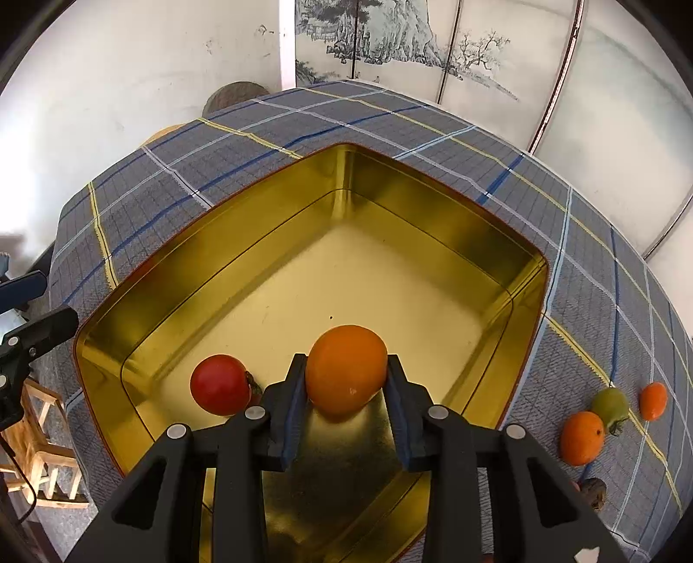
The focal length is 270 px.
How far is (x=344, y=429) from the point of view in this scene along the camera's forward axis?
0.125m

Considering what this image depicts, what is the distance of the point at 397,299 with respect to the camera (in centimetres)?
16.8

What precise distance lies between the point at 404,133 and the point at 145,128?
58.54 inches

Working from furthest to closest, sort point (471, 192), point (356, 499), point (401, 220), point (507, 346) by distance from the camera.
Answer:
point (471, 192), point (401, 220), point (507, 346), point (356, 499)

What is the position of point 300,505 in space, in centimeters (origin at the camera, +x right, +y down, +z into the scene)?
(-2.2, 10.6, 10.2)

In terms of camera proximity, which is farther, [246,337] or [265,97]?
[265,97]

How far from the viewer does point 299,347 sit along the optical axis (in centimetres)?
14.8

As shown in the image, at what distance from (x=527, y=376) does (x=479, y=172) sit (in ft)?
0.803

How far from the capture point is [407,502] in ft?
0.331

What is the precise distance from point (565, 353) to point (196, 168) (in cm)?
40.0

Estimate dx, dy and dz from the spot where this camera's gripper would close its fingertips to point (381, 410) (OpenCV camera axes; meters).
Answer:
(0.019, 0.025, 0.002)

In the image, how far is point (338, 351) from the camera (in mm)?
104

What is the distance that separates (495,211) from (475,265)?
0.322ft

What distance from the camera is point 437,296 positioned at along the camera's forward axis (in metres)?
0.170

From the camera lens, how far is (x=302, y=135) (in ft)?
0.945

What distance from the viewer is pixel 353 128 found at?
0.306 m

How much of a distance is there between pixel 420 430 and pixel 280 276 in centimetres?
13.2

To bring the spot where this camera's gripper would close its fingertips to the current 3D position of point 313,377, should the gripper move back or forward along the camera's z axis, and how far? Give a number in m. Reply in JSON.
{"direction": "back", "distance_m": 0.027}

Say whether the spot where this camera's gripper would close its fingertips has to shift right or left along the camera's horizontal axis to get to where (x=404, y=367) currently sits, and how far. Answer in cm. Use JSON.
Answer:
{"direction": "right", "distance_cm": 3.3}

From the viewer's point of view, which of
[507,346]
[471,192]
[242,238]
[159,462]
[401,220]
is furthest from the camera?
[471,192]

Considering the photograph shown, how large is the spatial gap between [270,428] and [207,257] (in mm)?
124

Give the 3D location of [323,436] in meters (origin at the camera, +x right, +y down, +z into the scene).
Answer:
(-0.010, 0.073, 0.123)

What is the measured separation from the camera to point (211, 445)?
62 mm

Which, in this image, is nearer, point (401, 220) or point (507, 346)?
point (507, 346)

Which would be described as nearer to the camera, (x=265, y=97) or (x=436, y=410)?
(x=436, y=410)

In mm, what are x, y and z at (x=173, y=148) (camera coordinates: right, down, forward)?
(-243, -209, 283)

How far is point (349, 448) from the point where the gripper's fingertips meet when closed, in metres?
0.043
